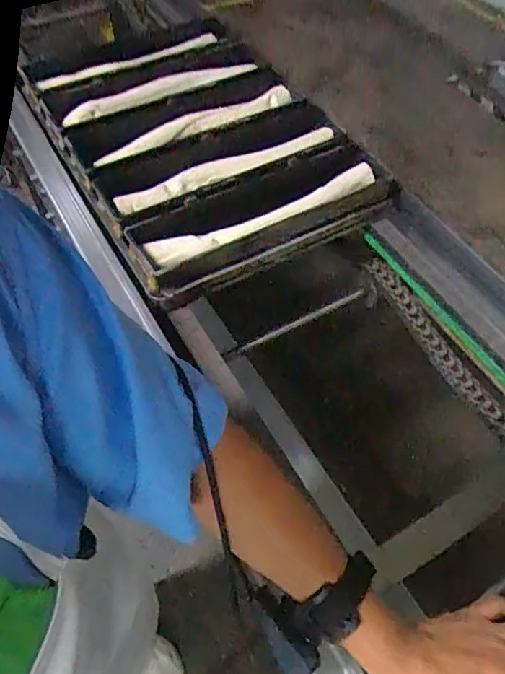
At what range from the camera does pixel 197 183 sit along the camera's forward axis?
76.1 cm

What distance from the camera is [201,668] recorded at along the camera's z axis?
121.9cm

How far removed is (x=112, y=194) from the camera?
2.430 feet

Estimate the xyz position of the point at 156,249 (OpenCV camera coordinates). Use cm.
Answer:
(-12.6, -11.6, 67.9)

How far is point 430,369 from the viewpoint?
860 millimetres

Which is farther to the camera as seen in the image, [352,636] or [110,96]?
[110,96]

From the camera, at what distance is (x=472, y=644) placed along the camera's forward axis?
1.315ft

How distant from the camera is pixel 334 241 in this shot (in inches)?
31.28

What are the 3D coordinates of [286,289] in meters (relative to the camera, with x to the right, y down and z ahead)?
(0.051, -0.072, 0.773)

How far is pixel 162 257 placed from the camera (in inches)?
26.78

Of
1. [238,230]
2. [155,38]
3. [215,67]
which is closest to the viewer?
[238,230]

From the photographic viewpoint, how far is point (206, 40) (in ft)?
3.238

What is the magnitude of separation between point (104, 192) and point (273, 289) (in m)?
0.281

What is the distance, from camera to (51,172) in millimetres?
762

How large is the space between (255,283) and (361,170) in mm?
261

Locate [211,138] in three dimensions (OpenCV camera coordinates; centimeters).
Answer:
(-6.6, -32.0, 83.0)

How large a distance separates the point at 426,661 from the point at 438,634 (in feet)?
0.103

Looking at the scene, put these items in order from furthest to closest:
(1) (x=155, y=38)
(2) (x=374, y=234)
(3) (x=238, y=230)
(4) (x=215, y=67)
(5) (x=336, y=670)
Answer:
(1) (x=155, y=38), (4) (x=215, y=67), (2) (x=374, y=234), (3) (x=238, y=230), (5) (x=336, y=670)

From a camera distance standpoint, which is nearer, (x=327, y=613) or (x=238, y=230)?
(x=327, y=613)

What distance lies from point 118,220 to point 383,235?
15.98 inches

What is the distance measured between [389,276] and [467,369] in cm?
19.3

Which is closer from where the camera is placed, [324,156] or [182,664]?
[324,156]

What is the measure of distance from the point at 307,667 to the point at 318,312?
523 mm
